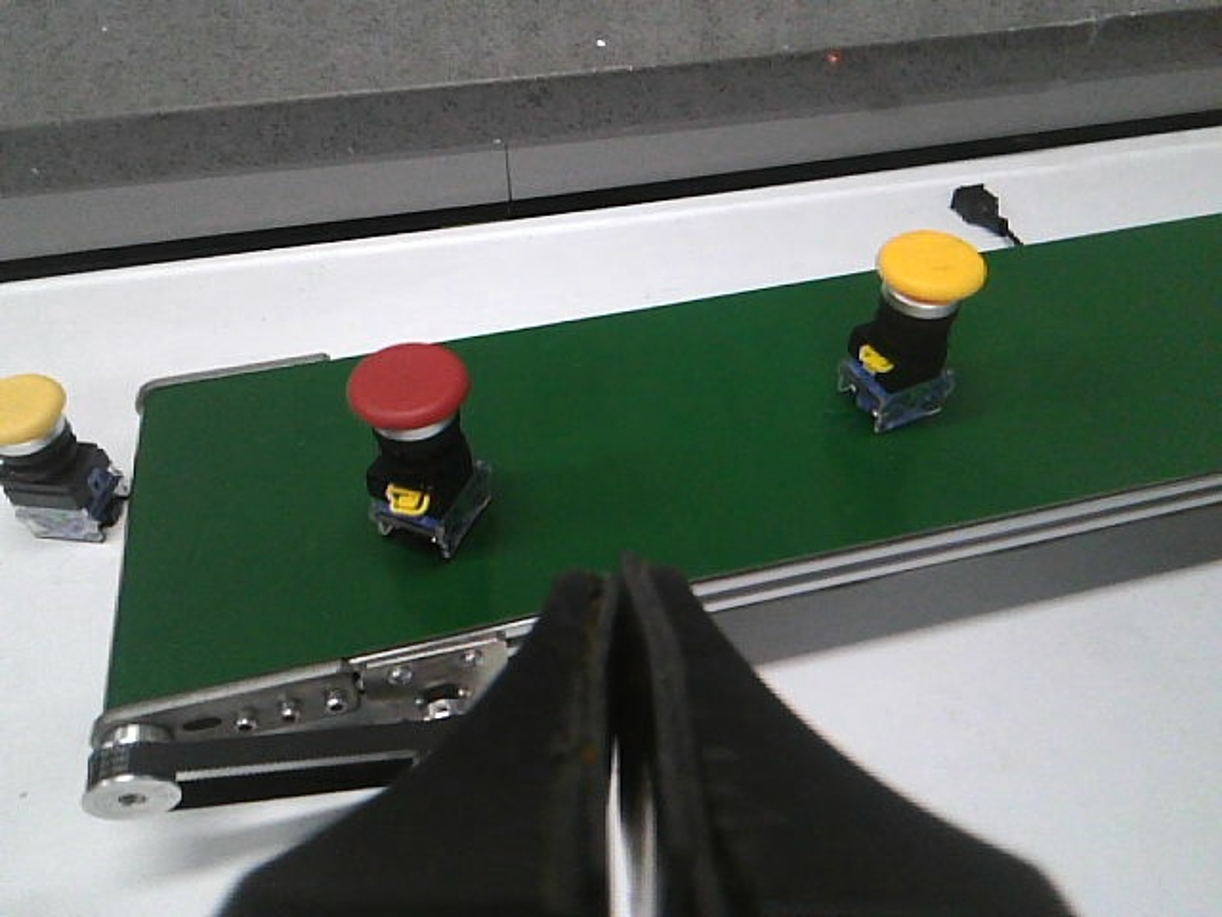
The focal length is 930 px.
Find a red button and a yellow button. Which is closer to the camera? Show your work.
Red button: at (405, 386), depth: about 29.7 cm
Yellow button: at (927, 266), depth: about 33.0 cm
Comparison: 29.7 < 33.0
Closer: red button
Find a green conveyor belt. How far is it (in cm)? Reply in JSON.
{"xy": [684, 434], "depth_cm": 38.1}
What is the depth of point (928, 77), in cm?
58.5
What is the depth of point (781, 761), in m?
0.073
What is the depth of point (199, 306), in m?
0.542
